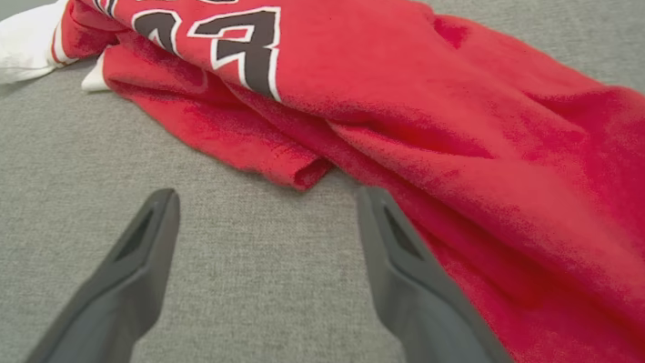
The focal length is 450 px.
Weighing the spot at <97, 99> against the spot at <282, 350> for camera distance, the nearer is the spot at <282, 350>.
In this image, the depth of the spot at <217, 10> is roughly 21.7 cm.
The spot at <344, 89> appears at a camera distance of 15.8 cm.
